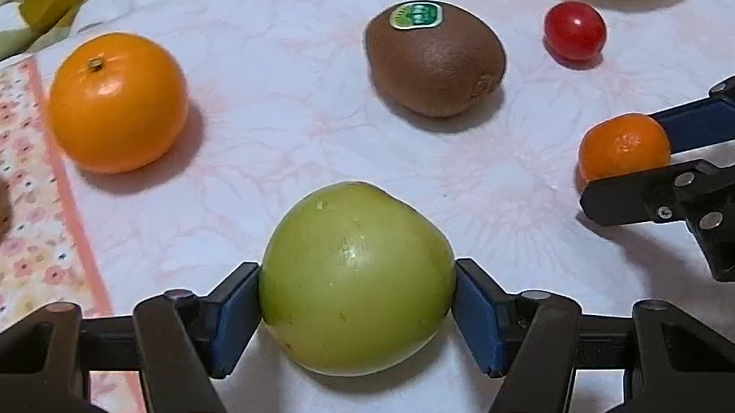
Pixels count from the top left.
How far should the jaws open to grab the large green apple near [356, 274]?
a) 50 millimetres b) 29 millimetres c) 17 millimetres d) 10 millimetres
=> a
depth from camera for the large green apple near [356, 274]
a) 126 millimetres b) 218 millimetres c) 73 millimetres
=> a
